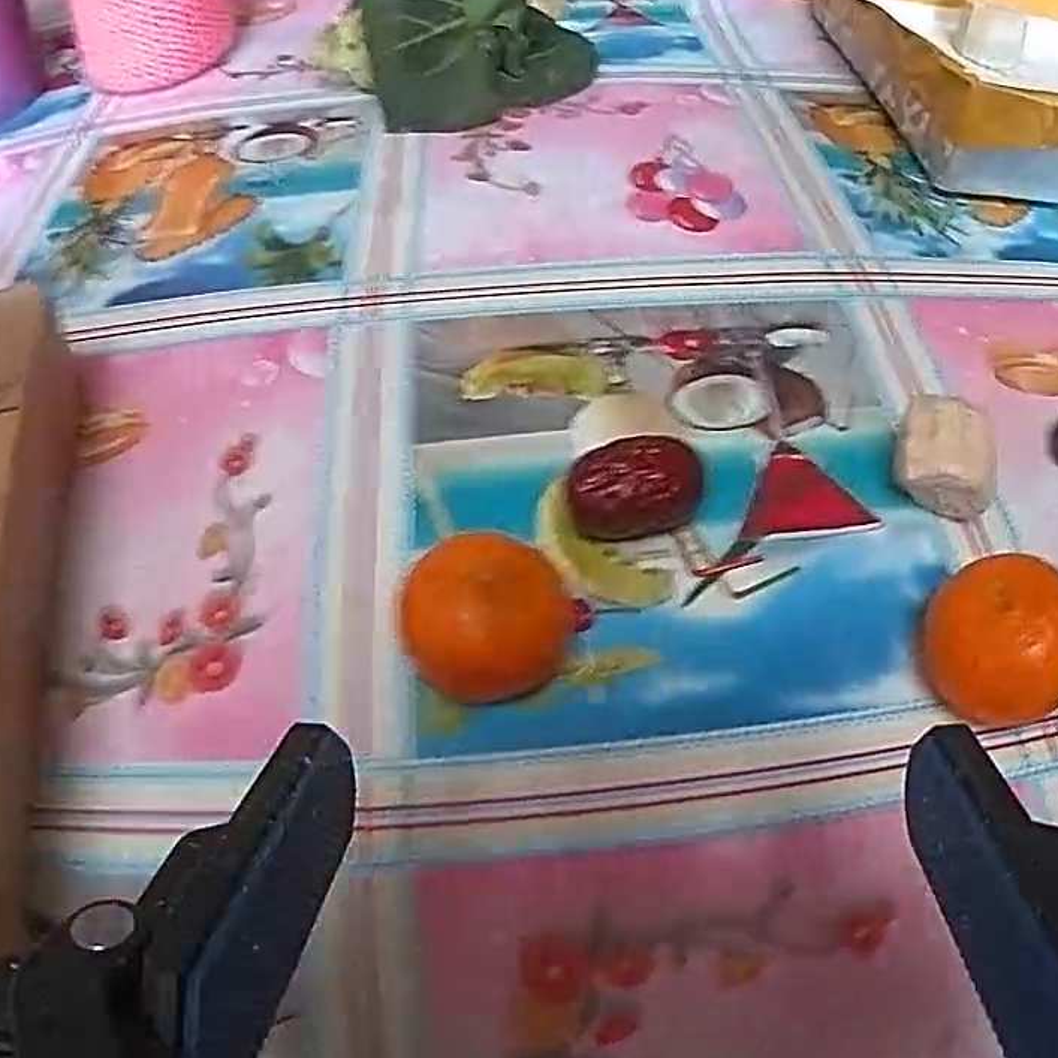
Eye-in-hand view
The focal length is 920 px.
### distance from camera to the dark red date at (639, 485)?
Roughly 19.9 cm

### would the dark red date at (639, 485) be more than 1 cm across
(Y/N)
Y

### How far apart, point to point, are the yellow box at (980, 133) and the purple flask at (0, 45)?
Roughly 43.2 cm

